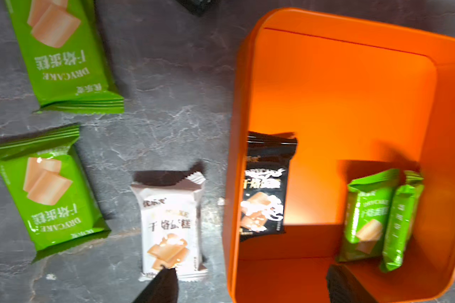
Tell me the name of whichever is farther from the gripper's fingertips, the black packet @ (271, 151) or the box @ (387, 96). the box
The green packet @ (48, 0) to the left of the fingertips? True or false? true
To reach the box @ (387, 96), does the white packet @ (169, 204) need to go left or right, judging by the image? right
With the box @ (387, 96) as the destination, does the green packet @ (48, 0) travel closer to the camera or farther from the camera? farther
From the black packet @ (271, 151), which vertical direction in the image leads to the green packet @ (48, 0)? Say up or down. up
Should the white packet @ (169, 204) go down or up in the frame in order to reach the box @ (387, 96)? up
